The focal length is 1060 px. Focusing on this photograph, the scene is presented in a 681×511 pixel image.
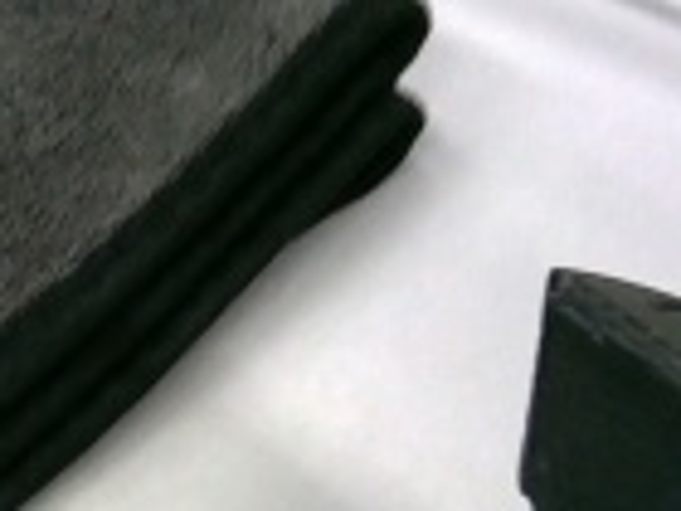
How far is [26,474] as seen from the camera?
14.6 cm

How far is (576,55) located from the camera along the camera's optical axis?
0.205 m

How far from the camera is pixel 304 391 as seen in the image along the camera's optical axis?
16.1 centimetres

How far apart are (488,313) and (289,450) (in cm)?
3.8

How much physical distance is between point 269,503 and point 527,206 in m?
0.067

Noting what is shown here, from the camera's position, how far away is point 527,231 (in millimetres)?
180

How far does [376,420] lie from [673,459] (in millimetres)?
75

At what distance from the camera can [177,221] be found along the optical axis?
0.157 m

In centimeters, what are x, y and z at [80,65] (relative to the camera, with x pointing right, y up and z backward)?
(-4.4, 3.3, -17.8)

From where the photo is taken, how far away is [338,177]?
6.82 inches

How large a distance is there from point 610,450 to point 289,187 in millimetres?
85

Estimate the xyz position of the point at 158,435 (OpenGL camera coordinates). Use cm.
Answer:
(-2.7, -2.7, -15.6)

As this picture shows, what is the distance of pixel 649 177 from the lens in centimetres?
18.7

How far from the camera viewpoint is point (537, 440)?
0.104 m

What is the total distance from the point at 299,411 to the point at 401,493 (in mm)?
19

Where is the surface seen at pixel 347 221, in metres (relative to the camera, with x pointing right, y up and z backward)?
(0.001, 0.006, -0.182)

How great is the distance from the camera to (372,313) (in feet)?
0.558

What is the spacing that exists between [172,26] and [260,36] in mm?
17
